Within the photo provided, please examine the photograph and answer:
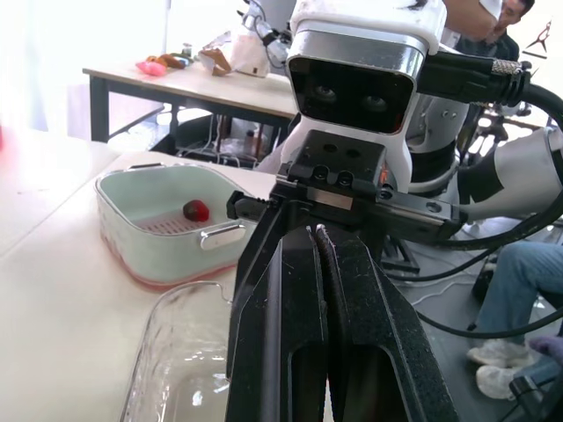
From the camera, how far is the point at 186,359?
10.94 inches

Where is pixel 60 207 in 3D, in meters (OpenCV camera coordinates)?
(-0.286, -0.006, 0.438)

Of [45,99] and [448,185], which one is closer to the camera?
[448,185]

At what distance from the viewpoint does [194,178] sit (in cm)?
45.5

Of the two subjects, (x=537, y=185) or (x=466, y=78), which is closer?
(x=466, y=78)

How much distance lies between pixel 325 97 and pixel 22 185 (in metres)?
0.503

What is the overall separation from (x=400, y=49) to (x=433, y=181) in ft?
0.657

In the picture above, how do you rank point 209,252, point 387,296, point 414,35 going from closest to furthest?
1. point 387,296
2. point 414,35
3. point 209,252

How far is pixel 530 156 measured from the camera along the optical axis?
26.9 cm

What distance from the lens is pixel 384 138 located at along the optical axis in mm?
143

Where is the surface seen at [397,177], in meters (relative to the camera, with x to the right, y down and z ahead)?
(0.051, -0.016, 0.156)

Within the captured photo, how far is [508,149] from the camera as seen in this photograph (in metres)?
0.284

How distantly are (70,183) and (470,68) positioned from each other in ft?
1.742

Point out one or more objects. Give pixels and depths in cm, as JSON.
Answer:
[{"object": "single cherry", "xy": [196, 209], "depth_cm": 43.7}, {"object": "colander", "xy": [149, 188], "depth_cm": 42.9}]

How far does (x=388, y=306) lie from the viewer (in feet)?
0.202

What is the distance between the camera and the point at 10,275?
32.5 centimetres

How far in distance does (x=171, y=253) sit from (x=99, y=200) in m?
0.099

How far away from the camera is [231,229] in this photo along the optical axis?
33.9cm
